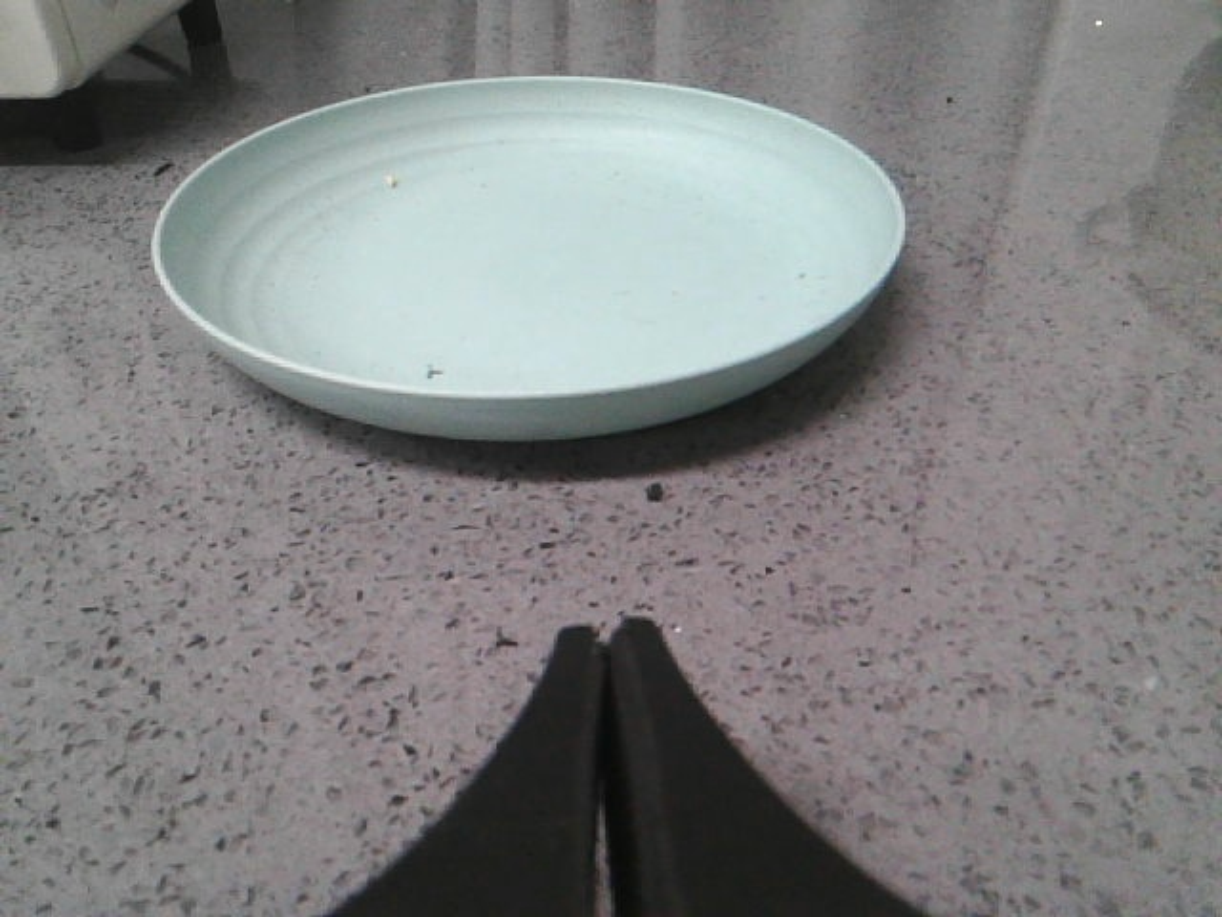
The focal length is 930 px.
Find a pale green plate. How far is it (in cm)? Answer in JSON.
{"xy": [526, 241], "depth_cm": 29.0}
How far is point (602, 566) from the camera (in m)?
0.19
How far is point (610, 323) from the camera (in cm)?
25.3
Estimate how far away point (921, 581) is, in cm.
18.2
